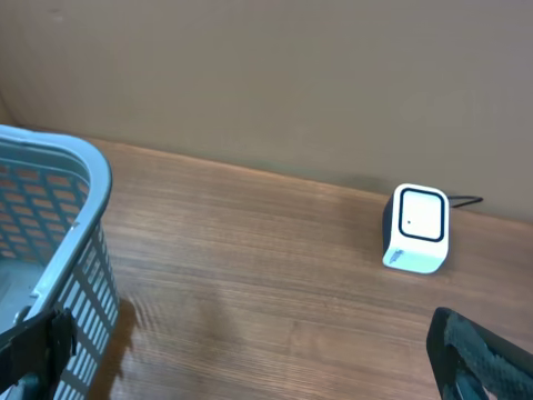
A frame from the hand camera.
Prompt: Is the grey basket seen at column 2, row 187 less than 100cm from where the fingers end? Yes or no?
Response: yes

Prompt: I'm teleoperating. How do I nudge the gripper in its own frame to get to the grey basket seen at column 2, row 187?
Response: left by 27.9cm, down by 9.2cm, forward by 29.8cm

